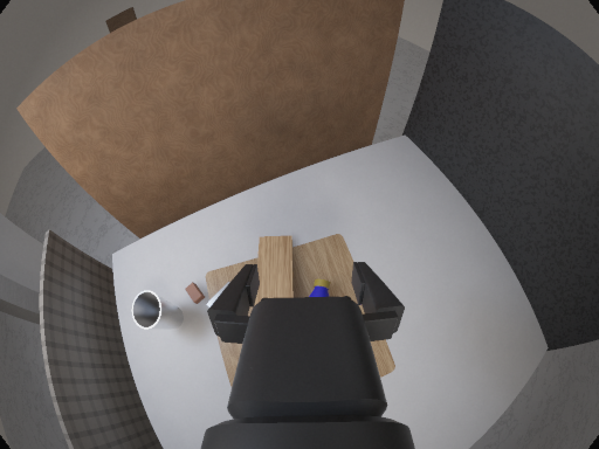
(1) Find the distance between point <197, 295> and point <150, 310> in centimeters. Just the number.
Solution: 11
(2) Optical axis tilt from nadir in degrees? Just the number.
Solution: 29
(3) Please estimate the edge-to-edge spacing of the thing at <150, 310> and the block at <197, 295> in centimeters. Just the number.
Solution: 4
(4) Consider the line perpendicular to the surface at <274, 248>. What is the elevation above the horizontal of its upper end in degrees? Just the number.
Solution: 81
